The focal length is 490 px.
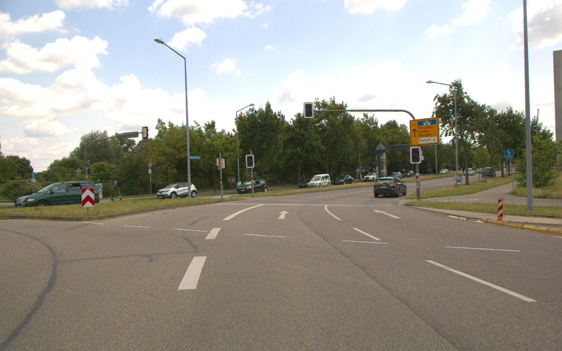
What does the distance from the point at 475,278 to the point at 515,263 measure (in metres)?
1.64

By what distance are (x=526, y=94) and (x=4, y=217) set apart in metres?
23.3

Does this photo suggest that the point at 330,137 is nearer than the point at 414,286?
No

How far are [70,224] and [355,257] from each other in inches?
512

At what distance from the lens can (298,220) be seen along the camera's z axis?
1747 centimetres

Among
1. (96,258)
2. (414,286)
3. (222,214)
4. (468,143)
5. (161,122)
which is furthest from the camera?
(161,122)

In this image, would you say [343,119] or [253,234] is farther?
[343,119]

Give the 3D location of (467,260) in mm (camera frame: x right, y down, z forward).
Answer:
(3255, 1417, 8448)

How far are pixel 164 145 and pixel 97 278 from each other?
4769 cm

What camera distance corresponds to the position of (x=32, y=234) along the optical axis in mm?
15085

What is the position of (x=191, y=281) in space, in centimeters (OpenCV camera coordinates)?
(-132, 149, 719)

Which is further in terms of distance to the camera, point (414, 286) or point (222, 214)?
point (222, 214)

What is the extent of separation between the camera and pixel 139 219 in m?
19.6

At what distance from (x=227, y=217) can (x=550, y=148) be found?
69.5ft

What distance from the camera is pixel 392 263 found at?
829 cm

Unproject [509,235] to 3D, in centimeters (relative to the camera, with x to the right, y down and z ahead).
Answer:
(557, 139, 1176)

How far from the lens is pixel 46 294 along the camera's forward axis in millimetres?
6693

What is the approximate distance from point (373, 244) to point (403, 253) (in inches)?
51.5

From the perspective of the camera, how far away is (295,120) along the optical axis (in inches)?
2802

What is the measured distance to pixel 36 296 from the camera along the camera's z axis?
6.58m

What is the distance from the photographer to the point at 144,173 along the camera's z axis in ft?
183

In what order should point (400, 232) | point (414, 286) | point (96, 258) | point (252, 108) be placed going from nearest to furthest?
point (414, 286), point (96, 258), point (400, 232), point (252, 108)

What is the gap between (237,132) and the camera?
6057 cm
